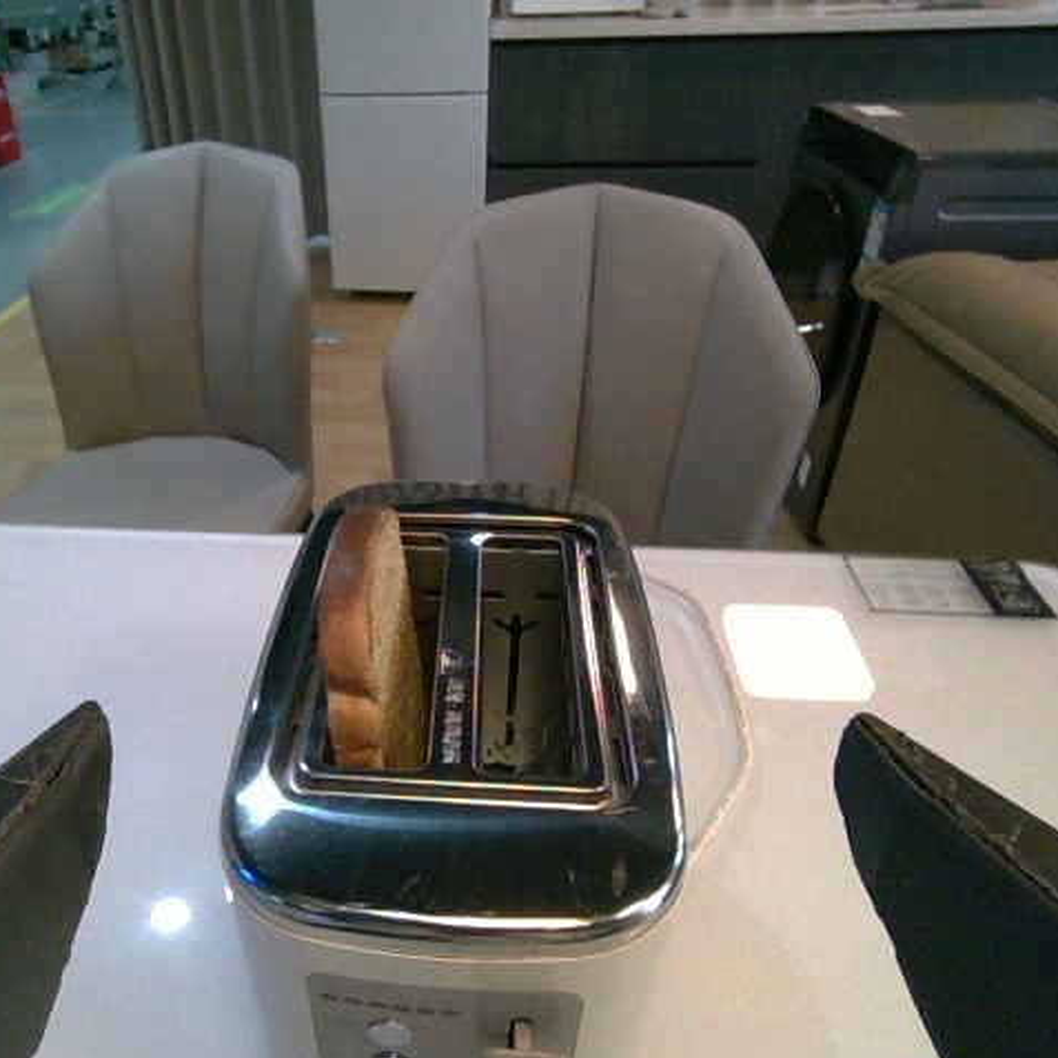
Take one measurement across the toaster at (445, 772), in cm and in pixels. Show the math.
Real span ≈ 15.0 cm
Edges: (229, 772), (677, 772)
Span in pixels = 677 - 229 = 448 px
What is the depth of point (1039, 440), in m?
1.238
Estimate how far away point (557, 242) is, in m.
1.032
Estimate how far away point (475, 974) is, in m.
0.259
